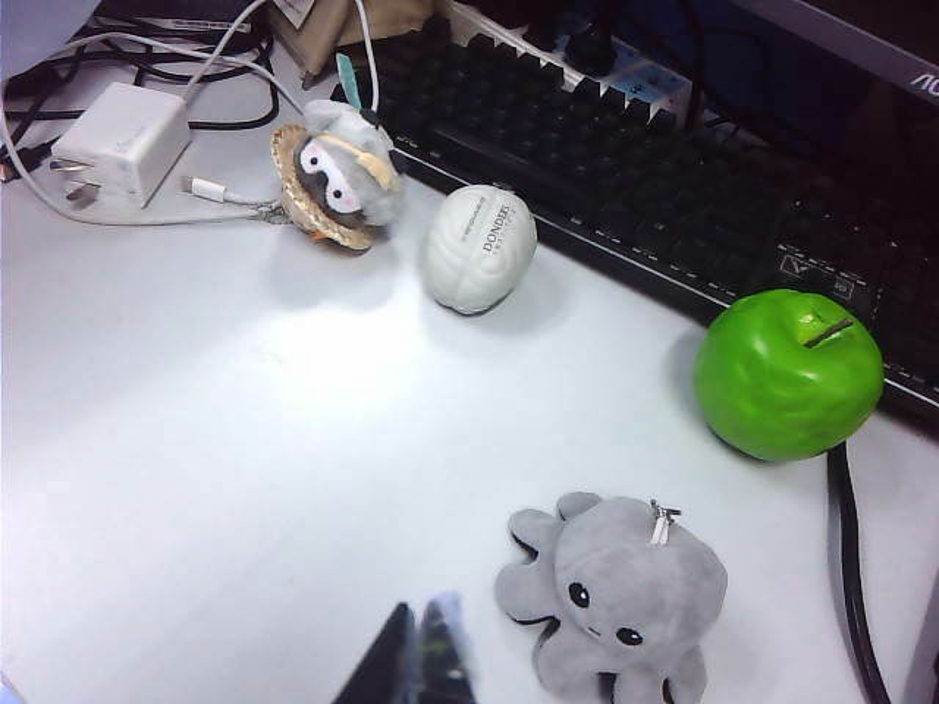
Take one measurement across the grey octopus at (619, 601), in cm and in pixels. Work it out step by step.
True span: about 8.5 cm
Edges: (493, 588), (719, 612)
Apparent span = sqrt((719 - 493)^2 + (612 - 588)^2) = 227 px
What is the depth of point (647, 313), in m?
0.394
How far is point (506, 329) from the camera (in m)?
0.365
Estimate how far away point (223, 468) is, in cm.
28.1
